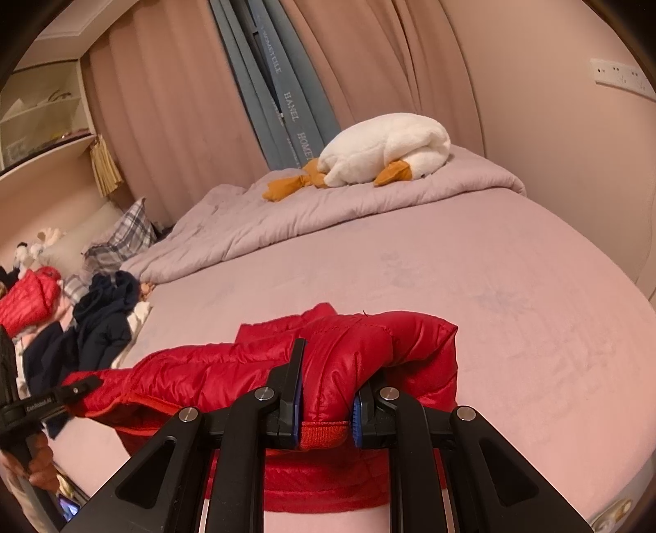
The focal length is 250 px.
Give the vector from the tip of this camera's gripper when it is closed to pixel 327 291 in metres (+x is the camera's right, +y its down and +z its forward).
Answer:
(-0.001, -0.018, 0.388)

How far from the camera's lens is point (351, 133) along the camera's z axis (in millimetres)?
774

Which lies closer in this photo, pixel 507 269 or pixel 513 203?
pixel 507 269

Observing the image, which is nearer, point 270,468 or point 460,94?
point 270,468

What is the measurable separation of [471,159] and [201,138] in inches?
56.57

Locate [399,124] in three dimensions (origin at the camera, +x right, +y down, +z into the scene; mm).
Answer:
(233, -507, 678)

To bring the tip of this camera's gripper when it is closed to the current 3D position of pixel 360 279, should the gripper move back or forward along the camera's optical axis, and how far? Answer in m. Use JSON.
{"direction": "forward", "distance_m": 0.385}

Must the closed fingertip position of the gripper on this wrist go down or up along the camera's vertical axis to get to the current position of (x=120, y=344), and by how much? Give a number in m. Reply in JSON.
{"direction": "down", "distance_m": 0.151}

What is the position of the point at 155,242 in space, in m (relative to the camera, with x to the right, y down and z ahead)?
(-1.028, -0.238, 1.251)

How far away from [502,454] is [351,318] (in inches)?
3.17

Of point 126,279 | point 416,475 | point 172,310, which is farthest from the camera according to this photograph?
point 126,279

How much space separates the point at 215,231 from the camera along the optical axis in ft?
3.077

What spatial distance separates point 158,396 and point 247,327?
35.4 centimetres

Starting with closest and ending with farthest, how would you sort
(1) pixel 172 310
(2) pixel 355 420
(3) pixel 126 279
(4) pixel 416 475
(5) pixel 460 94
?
1. (4) pixel 416 475
2. (2) pixel 355 420
3. (1) pixel 172 310
4. (3) pixel 126 279
5. (5) pixel 460 94

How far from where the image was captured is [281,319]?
45.8cm

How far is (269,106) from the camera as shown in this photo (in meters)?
1.117

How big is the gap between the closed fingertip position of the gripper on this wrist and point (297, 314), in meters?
0.369

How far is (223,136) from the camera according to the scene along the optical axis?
122.1 cm

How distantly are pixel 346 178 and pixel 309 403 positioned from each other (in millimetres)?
858

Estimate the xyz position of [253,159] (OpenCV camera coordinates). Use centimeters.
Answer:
(-43.0, -71.8, 131.6)

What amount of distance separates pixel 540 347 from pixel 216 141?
1657 millimetres

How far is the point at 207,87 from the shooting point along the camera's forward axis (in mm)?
1012

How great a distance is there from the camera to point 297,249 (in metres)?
0.716

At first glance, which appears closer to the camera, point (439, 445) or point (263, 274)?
point (439, 445)

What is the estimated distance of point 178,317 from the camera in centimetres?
63.7

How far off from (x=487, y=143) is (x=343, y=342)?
5.439ft

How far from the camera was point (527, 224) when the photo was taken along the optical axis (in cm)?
45.6
